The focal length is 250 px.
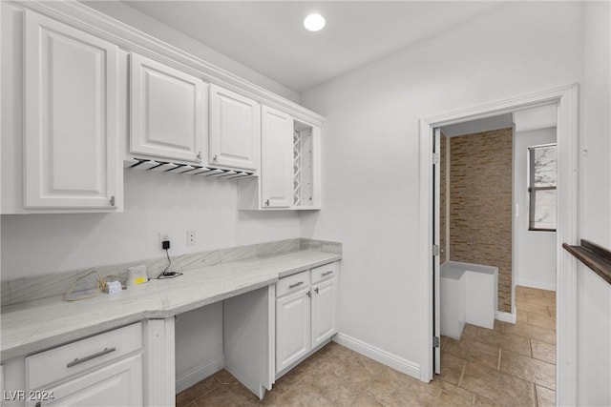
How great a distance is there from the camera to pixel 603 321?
116cm

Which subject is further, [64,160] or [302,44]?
[302,44]

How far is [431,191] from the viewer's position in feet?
6.83

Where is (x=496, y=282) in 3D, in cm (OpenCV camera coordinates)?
(235, 97, 308)

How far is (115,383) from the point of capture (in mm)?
1184

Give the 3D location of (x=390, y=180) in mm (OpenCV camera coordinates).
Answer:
(775, -208, 2283)

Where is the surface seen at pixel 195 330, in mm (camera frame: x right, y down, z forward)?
(-904, 1041, 2064)

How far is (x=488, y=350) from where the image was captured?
2.47 m

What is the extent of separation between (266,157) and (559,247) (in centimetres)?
215

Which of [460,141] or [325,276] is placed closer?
[325,276]

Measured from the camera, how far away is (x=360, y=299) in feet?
8.13

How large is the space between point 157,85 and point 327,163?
1.69 meters

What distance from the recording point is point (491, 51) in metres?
1.79

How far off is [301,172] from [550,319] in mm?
3519

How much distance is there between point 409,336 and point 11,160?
2781mm

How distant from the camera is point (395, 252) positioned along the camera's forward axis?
225 centimetres

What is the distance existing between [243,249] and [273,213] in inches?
20.1

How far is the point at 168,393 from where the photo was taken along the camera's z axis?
1.31m

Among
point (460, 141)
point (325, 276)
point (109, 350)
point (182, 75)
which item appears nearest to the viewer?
point (109, 350)

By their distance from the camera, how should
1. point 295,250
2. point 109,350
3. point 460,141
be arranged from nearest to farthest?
point 109,350
point 295,250
point 460,141

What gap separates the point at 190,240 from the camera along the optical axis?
201cm

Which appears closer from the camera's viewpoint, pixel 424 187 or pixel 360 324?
pixel 424 187

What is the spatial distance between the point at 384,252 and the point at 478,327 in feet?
5.78
